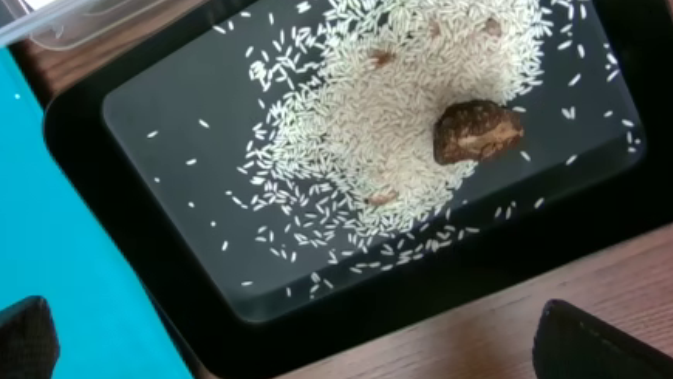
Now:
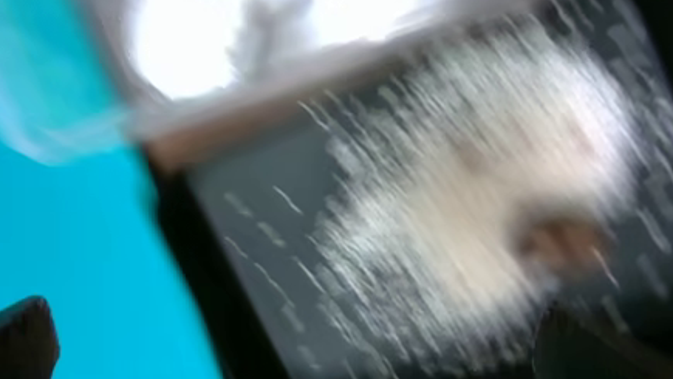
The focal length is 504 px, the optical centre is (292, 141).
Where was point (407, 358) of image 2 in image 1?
[336, 262]
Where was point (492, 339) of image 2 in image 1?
[417, 231]
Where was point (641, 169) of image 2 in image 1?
[544, 39]
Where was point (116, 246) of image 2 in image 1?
[22, 189]
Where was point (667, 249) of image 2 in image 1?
[574, 119]
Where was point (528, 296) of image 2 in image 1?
[446, 184]
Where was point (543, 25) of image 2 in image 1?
out of view
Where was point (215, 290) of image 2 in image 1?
[130, 218]
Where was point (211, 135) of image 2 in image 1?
[103, 55]
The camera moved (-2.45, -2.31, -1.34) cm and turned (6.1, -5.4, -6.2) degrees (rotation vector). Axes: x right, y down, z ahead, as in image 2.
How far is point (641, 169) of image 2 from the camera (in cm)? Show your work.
Same point in image 1: (544, 39)
Lens distortion: small
Without the rotation = (544, 39) rotated by (-6.1, 5.4, 6.2) degrees = (610, 121)
Shift in y = 121 - 169 = -48 px
Pixels from centre = 121 - 141 = -20 px
Depth = (focal length * move down - pixels from centre * move ahead) / shift = (504 * (-2.31) - (-20) * (-1.34)) / (-48) = (-1164.24 - 26.8) / (-48) = -1191.04 / (-48) = 24.8 cm
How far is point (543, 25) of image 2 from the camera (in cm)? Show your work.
Same point in image 1: out of view, so can't triangulate
Estimated depth: about 24.4 cm
